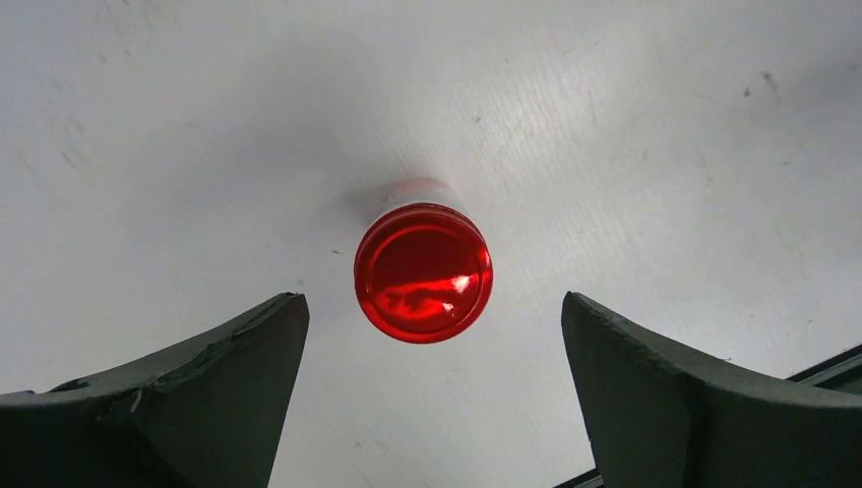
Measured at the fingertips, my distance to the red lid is 5.1 centimetres.
